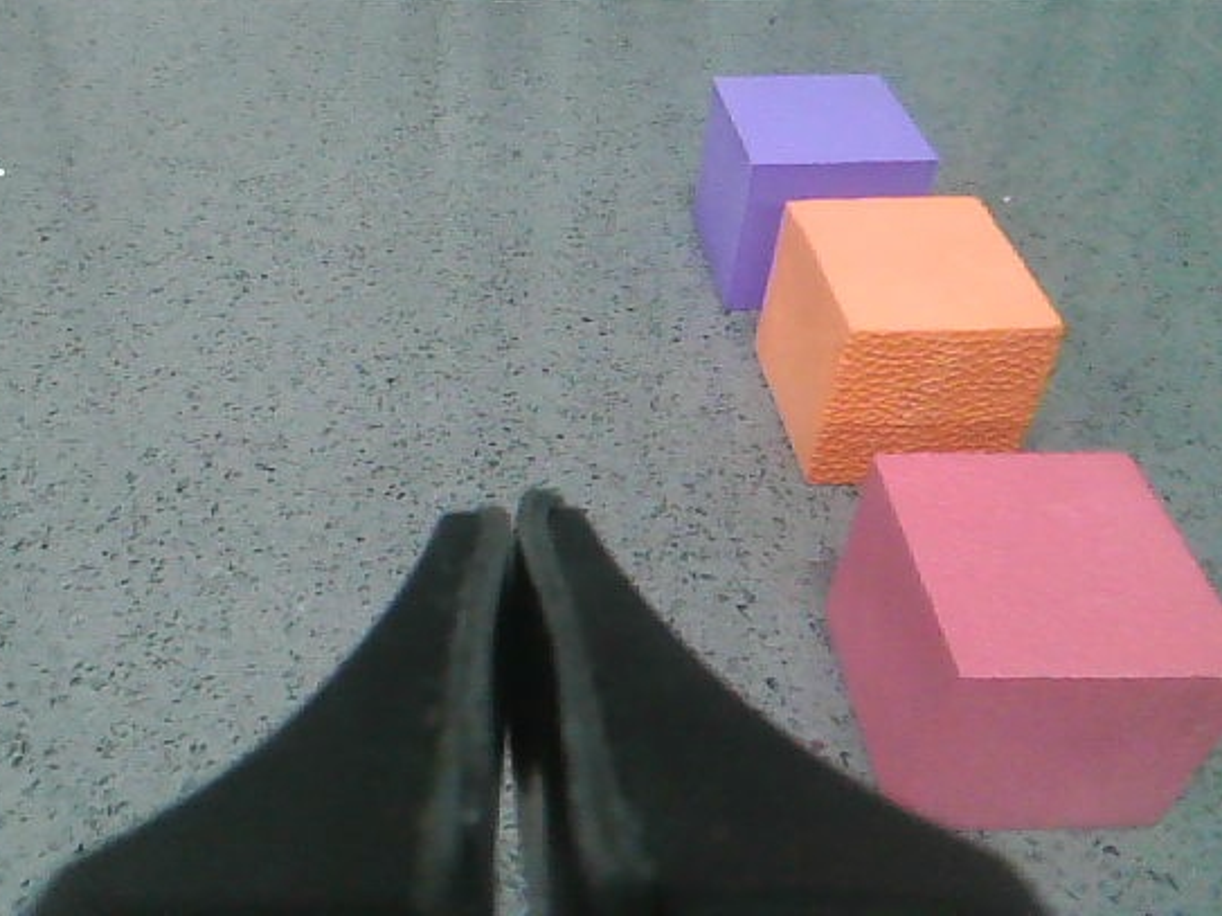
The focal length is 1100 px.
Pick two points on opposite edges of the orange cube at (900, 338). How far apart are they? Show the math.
Actual size ~ 9.5 cm
Edges: (757, 344), (1062, 333)
Size in the image = sqrt((1062 - 757)**2 + (344 - 333)**2) = 305 px
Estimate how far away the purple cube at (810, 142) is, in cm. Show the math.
Actual size ~ 8.2 cm
Edges: (695, 221), (890, 88)
Size in the image = sqrt((890 - 695)**2 + (221 - 88)**2) = 236 px
Depth = focal length * actual size / size in the image = 1100 * 8.2 / 236 = 38.2 cm
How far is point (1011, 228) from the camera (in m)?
0.429
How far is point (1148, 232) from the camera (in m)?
0.429
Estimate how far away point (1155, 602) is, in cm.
22.2
